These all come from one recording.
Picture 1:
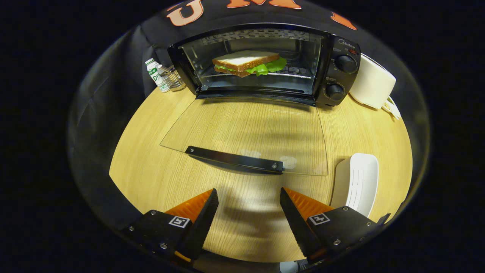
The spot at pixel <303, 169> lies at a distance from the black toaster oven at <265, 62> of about 22 cm.
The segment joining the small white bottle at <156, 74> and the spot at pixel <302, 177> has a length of 53 cm.
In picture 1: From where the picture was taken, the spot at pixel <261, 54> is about 18 cm away.
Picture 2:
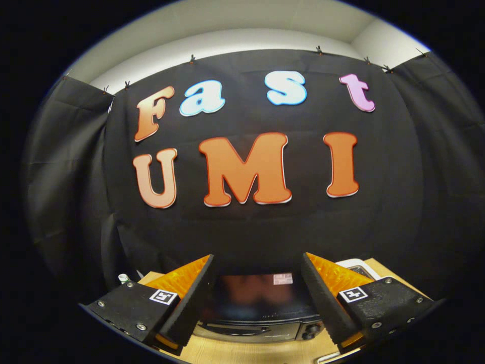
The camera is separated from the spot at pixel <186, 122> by 66 cm.
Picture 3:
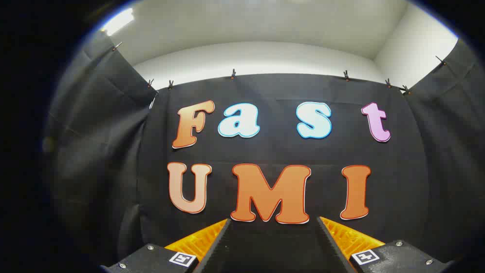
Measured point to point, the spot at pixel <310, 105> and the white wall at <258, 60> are 148 cm apart.
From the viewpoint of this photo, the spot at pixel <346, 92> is 76 cm away.
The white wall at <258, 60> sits 187 cm from the camera.
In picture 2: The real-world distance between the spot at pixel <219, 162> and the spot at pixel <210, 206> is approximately 21 cm.
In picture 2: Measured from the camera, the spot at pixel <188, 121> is 66 cm away.
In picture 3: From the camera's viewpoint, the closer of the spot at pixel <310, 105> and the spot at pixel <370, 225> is the spot at pixel <370, 225>.
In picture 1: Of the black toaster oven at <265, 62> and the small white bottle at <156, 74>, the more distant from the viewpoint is the small white bottle.
